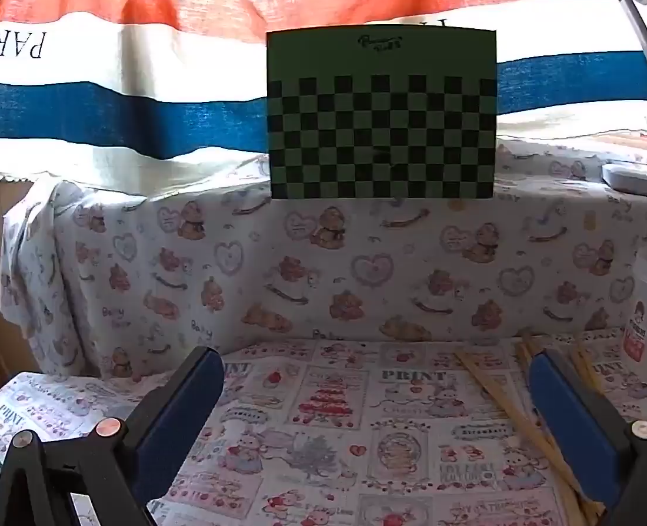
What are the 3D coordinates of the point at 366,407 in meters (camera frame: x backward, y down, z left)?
(-0.250, 0.107, -0.029)

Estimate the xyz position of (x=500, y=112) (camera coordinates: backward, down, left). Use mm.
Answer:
(-344, -168, -195)

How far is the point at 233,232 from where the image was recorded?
0.314 m

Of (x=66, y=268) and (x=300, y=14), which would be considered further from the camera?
(x=66, y=268)

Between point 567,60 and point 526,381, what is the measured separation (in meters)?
0.354

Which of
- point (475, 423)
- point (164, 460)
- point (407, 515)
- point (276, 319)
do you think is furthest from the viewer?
point (276, 319)

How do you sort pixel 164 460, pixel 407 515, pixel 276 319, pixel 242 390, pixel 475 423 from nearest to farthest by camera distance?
pixel 164 460
pixel 407 515
pixel 475 423
pixel 242 390
pixel 276 319

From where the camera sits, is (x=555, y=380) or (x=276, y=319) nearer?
(x=555, y=380)

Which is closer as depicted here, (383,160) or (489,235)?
(383,160)

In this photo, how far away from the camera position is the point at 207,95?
11.82 inches

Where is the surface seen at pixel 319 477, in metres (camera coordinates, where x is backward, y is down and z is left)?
(-0.192, 0.129, 0.007)

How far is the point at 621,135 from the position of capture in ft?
1.014

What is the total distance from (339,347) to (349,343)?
0.010m

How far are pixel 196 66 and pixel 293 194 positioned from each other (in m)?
0.161

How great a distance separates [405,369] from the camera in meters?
0.289

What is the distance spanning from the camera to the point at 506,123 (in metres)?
0.345

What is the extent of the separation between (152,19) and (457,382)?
414mm

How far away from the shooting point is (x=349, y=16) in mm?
301

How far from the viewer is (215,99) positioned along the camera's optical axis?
0.998ft

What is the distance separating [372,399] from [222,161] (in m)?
0.259

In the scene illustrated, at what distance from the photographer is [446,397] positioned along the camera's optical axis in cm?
25.0

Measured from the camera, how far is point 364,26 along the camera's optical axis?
0.705 ft

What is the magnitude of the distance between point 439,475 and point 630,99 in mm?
450
